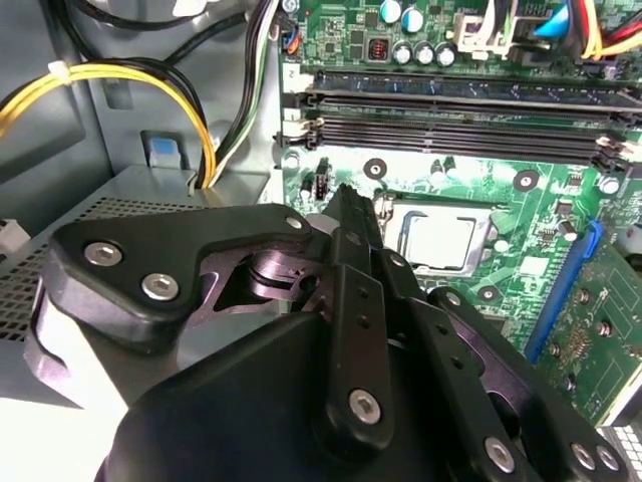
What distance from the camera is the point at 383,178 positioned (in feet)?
0.687

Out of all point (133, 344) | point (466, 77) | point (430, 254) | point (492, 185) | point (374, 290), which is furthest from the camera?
point (430, 254)

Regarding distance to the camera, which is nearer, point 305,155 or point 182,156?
point 305,155

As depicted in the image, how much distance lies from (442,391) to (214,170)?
158mm

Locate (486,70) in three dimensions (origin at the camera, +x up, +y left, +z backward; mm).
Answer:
(74, -73, -173)

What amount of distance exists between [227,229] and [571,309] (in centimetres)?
20.1

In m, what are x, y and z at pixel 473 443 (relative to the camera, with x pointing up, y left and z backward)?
(-0.034, -0.025, -0.065)

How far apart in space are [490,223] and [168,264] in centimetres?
18.1

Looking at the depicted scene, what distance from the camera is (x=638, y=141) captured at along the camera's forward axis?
0.177 metres

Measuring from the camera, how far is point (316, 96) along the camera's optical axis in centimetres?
17.6

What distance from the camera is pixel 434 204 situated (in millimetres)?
210

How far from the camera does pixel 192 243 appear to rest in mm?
86

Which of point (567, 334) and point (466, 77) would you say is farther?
point (567, 334)

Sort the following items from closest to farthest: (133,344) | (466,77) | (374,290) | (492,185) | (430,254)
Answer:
1. (133,344)
2. (374,290)
3. (466,77)
4. (492,185)
5. (430,254)

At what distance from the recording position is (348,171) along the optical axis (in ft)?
0.690

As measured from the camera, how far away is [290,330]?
0.269ft

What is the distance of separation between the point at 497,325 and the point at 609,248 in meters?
0.086

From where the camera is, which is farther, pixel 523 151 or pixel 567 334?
pixel 567 334

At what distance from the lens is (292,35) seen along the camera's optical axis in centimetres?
16.5

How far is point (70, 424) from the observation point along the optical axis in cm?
10.9

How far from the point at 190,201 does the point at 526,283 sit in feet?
0.643

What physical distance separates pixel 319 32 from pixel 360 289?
0.131 m

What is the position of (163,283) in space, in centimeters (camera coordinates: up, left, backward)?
(-0.8, 2.9, -7.2)
